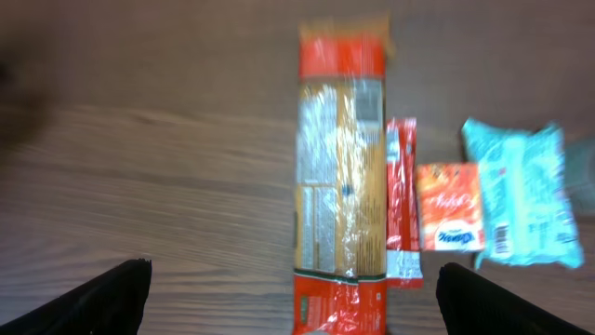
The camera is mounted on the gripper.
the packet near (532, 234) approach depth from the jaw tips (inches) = 5.3
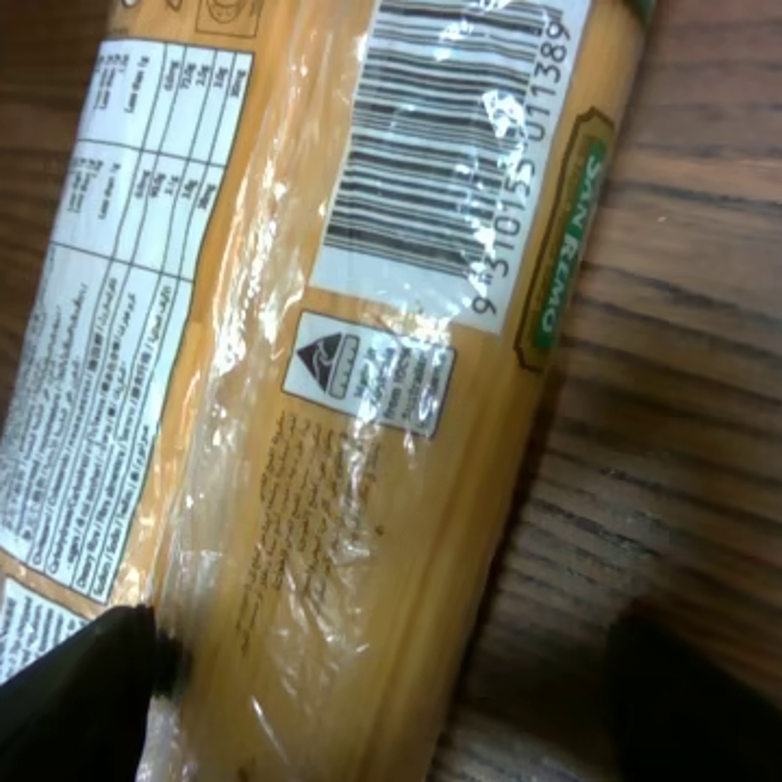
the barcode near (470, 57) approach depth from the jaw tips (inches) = 0.9
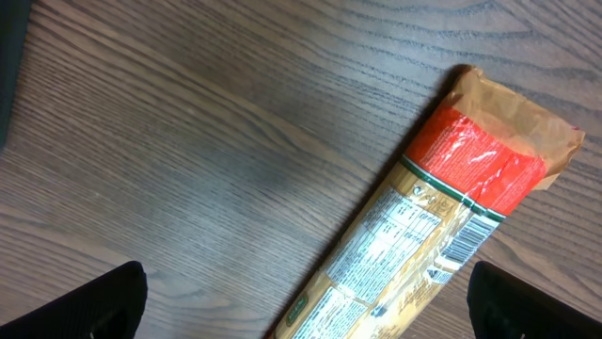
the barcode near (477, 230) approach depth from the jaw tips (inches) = 3.6
